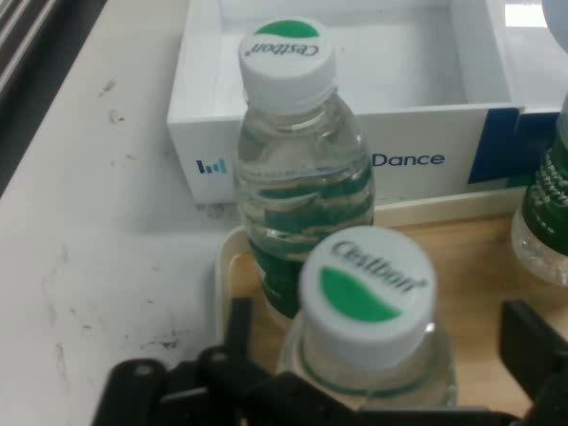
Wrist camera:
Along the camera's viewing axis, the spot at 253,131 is 21.0 centimeters out.
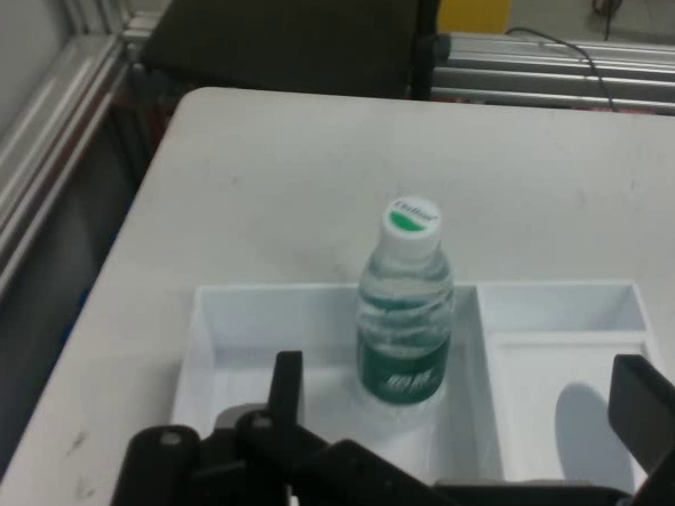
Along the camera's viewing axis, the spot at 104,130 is 102.6 centimeters out.
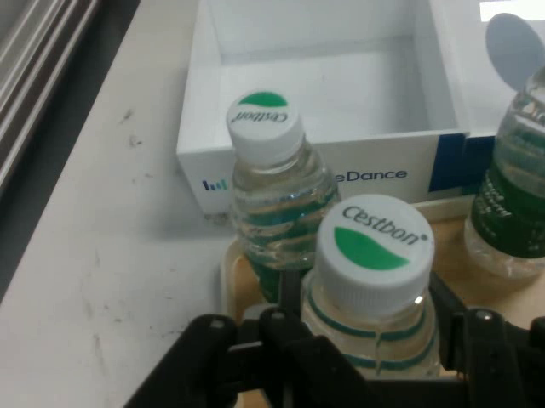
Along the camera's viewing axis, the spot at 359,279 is 14.4 centimeters out.
